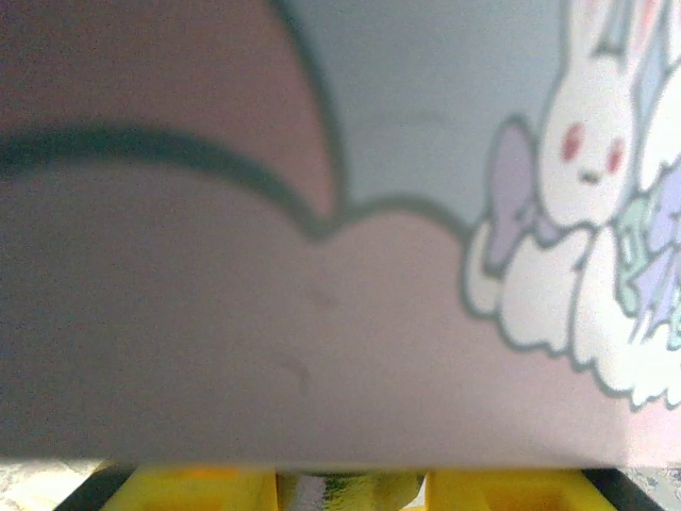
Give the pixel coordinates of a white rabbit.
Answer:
(585, 149)

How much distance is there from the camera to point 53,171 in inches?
1.35

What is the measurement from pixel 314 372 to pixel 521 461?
30mm

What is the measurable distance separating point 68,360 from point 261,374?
0.69 inches

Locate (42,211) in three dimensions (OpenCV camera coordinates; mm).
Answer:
(-25, -4, 35)

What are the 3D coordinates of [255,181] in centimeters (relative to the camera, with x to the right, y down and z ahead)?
(-0.8, -0.7, 3.9)

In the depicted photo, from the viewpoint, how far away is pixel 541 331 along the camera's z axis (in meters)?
0.051

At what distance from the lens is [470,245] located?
0.047 metres

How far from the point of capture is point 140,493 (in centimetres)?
5.6

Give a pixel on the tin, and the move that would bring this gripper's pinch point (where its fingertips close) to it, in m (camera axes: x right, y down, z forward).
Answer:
(426,96), offset (0.007, -0.050, -0.051)

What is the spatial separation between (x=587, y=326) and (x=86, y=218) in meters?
0.058

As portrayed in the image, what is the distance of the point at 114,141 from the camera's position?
0.115ft

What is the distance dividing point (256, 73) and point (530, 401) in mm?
49

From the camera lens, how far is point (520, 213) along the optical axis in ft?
0.156

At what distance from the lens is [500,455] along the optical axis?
0.168 feet

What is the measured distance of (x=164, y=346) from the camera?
39 mm

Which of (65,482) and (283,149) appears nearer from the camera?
(283,149)

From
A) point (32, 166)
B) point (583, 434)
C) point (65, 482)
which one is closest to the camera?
point (32, 166)

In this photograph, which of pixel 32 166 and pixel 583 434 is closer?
pixel 32 166
